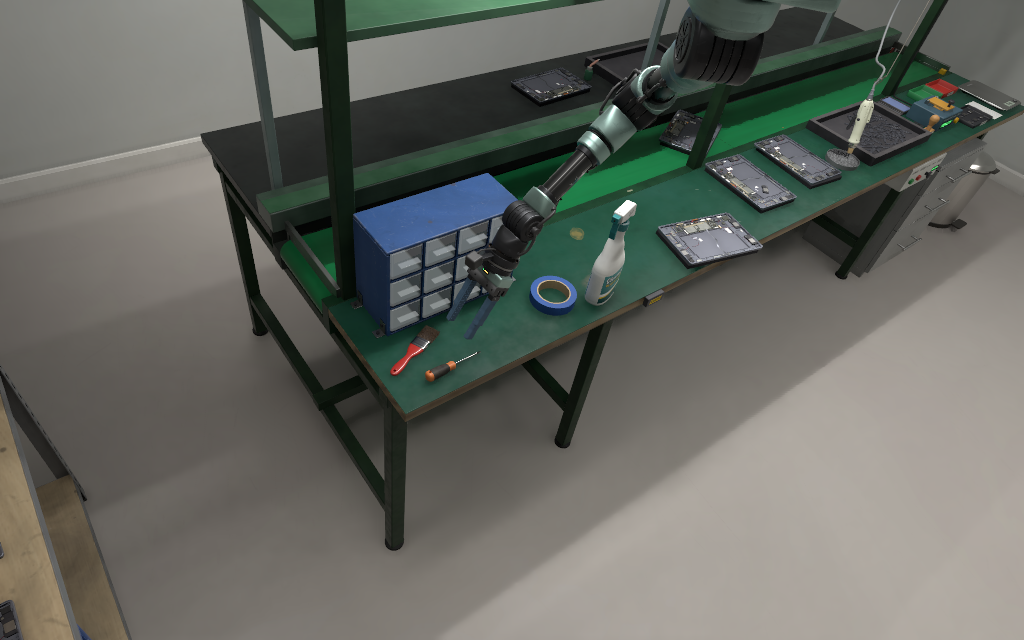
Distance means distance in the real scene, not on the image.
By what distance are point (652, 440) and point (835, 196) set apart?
39.10 inches

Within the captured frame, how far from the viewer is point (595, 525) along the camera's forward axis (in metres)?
2.023

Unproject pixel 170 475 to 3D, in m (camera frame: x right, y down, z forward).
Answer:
(-1.016, 0.462, 1.953)

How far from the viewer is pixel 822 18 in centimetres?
324.3

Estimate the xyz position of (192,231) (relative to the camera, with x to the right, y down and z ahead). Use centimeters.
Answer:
(-131.2, -36.3, 269.6)

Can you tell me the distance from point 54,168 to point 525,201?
8.049 feet

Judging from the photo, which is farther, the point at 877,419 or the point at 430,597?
the point at 877,419

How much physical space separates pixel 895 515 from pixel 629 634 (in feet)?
3.454

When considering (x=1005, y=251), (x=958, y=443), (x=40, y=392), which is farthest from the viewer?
(x=1005, y=251)

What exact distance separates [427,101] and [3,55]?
5.183 feet

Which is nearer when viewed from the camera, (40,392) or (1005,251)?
(40,392)

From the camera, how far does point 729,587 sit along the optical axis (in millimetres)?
1942

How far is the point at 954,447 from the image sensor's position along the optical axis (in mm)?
2434

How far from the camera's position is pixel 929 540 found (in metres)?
2.144

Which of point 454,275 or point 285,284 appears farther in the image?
point 285,284

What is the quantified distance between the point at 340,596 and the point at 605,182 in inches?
55.21

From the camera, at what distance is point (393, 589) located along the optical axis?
5.938 ft

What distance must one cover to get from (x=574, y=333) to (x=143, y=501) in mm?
1348

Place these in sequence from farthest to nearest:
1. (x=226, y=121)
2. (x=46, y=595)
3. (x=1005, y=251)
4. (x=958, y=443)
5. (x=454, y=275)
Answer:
(x=1005, y=251)
(x=226, y=121)
(x=958, y=443)
(x=454, y=275)
(x=46, y=595)

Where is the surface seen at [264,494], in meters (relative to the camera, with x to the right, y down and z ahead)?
(-0.735, 0.518, 1.951)

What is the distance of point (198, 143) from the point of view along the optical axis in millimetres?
2996

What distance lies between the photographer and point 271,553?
1.834 m

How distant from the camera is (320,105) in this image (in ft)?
10.710
